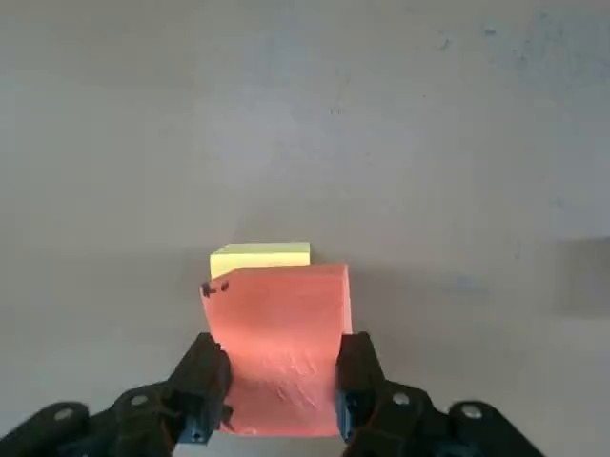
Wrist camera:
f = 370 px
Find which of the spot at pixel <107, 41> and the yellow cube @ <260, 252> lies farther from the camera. the spot at pixel <107, 41>
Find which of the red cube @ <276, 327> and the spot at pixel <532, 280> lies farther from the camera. the spot at pixel <532, 280>
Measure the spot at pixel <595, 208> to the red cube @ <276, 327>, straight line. roughly 28.7 centimetres
